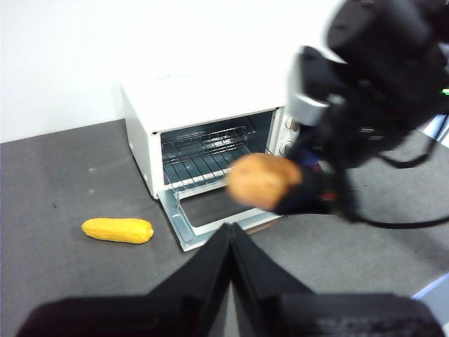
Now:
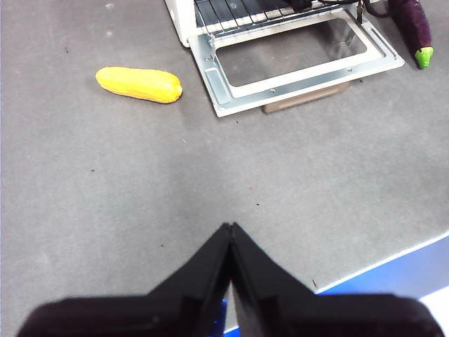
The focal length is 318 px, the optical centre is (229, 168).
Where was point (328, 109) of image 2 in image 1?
[266, 239]
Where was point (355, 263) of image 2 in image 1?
out of view
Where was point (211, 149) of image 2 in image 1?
hidden
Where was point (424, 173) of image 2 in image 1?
[342, 283]
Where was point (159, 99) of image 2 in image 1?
[135, 241]
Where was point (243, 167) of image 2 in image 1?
hidden
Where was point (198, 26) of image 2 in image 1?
[165, 183]
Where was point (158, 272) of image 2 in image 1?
out of view
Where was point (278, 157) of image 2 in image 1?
hidden
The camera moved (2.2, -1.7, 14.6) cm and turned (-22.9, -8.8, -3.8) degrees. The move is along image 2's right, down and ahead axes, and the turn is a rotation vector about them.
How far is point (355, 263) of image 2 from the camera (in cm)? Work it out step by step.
Match in image 1: out of view, so can't triangulate
Depth by eye ≈ 38.9 cm
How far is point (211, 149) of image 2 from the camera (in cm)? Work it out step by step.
Match in image 1: hidden, so can't triangulate
Depth by eye ≈ 46.2 cm
